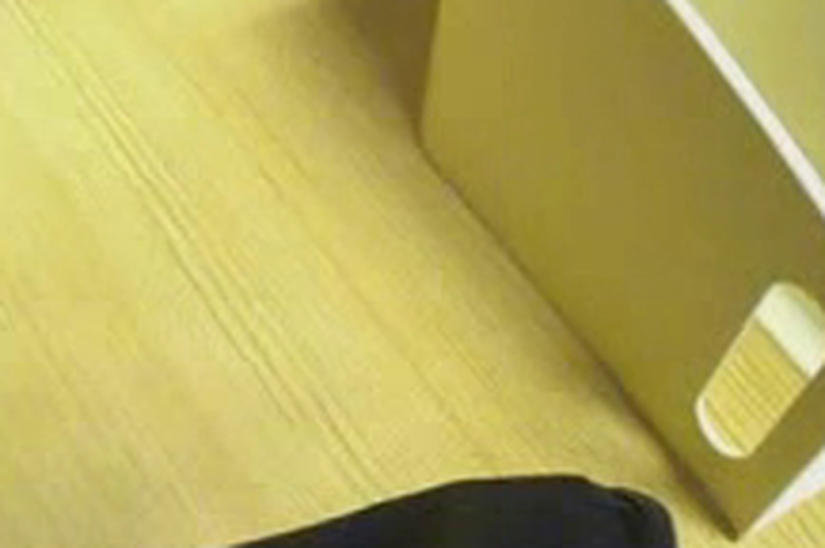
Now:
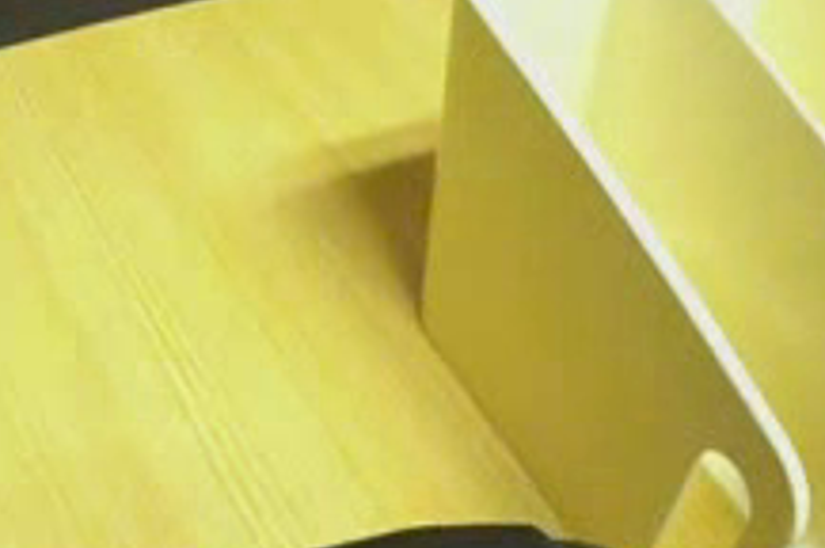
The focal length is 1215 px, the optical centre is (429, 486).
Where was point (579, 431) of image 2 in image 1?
[615, 258]
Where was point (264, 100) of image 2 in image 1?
out of view
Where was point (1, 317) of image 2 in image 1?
out of view
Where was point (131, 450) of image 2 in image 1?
[123, 306]
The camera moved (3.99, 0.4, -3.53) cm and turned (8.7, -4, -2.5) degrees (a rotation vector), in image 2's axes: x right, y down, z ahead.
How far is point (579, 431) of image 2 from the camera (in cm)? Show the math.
Same point in image 1: (615, 258)
Lens distortion: too large to triangulate
Depth ≈ 42.3 cm
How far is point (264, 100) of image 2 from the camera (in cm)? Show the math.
Same point in image 1: out of view, so can't triangulate
Depth ≈ 60.8 cm
